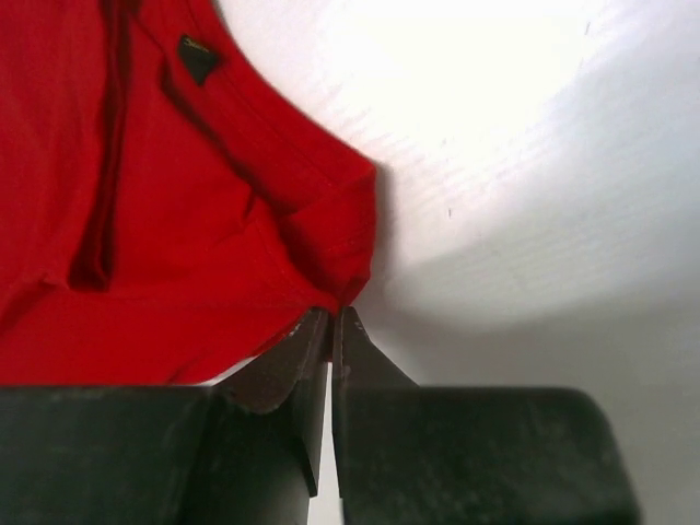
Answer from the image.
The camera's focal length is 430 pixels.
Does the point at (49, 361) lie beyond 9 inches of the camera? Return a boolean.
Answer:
true
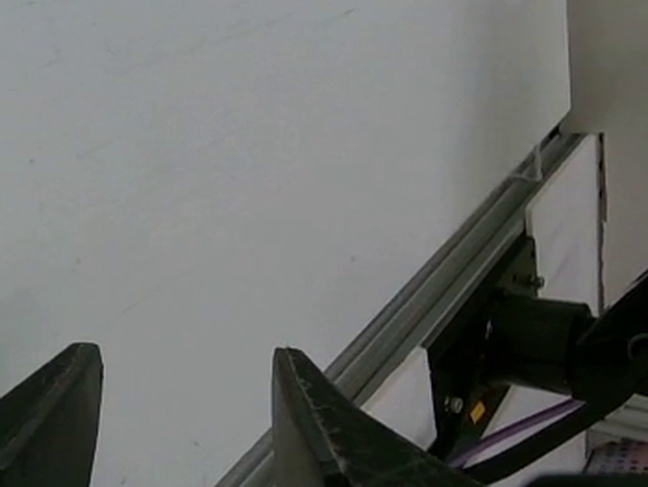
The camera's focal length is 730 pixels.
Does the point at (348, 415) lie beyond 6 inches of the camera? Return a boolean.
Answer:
false
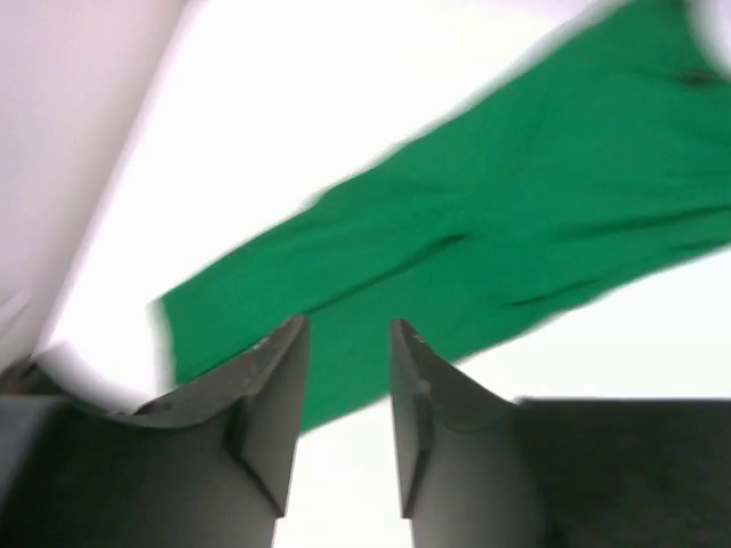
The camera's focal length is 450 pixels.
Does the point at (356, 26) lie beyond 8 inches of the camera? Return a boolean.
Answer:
true
